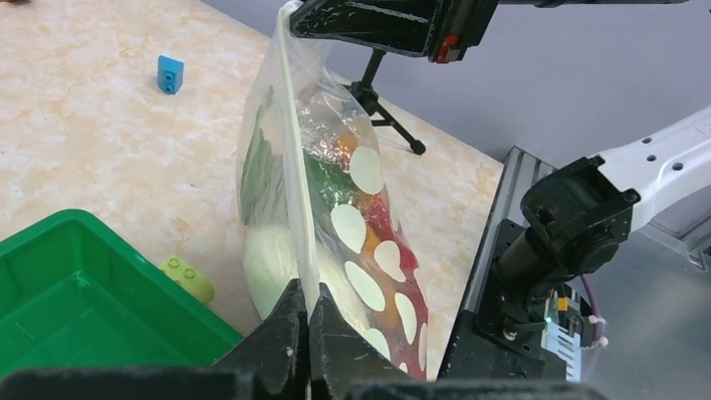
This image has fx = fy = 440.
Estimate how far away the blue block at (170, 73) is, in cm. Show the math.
True span ≈ 4.2 cm
Edges: (170, 58), (170, 93)
Span in the image = 93 - 58 = 35 px
Depth = focal length × true span / span in the image = 440 × 4.2 / 35 = 52.8 cm
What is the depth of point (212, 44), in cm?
66.3
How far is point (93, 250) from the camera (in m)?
0.325
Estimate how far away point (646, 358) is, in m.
0.474
